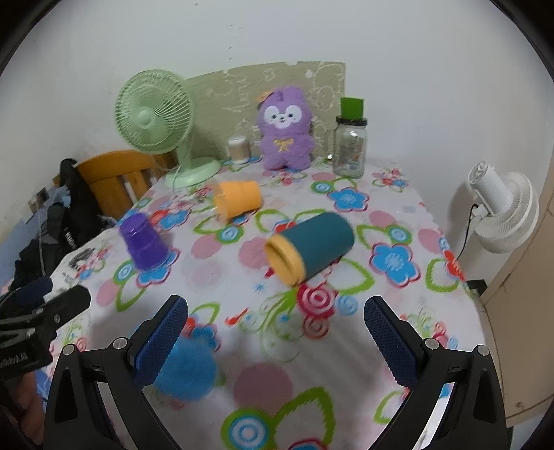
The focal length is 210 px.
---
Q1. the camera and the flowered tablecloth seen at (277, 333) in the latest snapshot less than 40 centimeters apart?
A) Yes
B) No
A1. A) Yes

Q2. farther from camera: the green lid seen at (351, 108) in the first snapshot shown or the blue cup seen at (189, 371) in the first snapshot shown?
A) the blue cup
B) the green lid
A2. B) the green lid

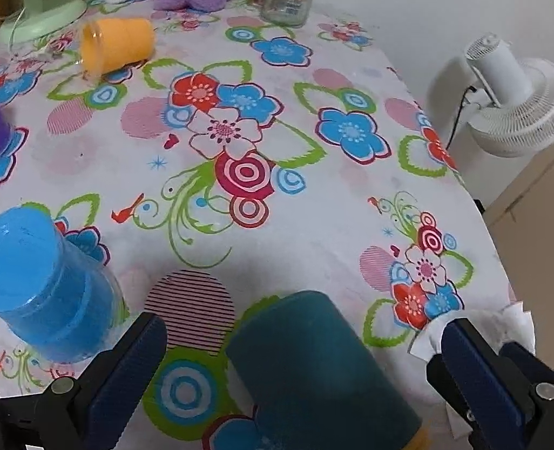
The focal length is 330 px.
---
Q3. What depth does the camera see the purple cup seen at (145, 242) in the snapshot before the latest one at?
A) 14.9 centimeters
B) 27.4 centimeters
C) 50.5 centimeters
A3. B) 27.4 centimeters

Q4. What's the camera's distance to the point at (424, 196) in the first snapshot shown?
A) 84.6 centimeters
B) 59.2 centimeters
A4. B) 59.2 centimeters

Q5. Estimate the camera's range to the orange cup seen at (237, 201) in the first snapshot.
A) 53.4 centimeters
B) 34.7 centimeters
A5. B) 34.7 centimeters

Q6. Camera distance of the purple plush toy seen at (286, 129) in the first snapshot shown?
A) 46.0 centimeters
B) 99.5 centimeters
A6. A) 46.0 centimeters

